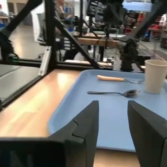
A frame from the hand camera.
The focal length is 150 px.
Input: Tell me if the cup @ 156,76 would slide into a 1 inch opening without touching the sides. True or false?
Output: false
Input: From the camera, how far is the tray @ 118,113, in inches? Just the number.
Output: 15.7
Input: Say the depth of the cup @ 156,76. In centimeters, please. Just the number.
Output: 48.5
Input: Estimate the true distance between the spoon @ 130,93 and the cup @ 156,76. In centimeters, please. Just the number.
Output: 10.0
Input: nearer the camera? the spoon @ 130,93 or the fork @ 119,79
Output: spoon
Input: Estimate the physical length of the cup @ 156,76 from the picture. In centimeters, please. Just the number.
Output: 11.5
